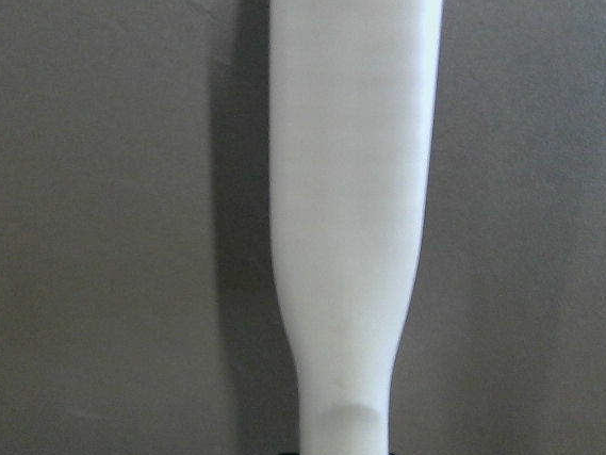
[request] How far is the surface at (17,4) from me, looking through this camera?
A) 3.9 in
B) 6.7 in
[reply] B)
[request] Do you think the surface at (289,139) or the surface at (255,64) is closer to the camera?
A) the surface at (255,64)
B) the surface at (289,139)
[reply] B)
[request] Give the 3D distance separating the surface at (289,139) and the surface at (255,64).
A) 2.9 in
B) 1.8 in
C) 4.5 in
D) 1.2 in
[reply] B)
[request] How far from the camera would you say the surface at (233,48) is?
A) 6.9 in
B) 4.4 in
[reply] A)
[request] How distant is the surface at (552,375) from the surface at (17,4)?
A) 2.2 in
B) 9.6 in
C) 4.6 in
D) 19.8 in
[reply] B)
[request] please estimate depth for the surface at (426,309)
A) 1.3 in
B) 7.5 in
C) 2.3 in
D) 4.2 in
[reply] B)
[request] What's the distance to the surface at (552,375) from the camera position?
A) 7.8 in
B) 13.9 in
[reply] A)
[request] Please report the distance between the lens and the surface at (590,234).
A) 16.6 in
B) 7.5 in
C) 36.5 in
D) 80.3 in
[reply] B)
